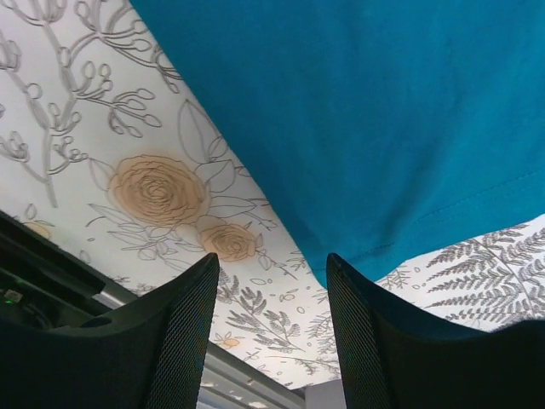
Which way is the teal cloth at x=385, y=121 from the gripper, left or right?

right

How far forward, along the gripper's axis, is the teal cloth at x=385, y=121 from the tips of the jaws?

1.6 centimeters

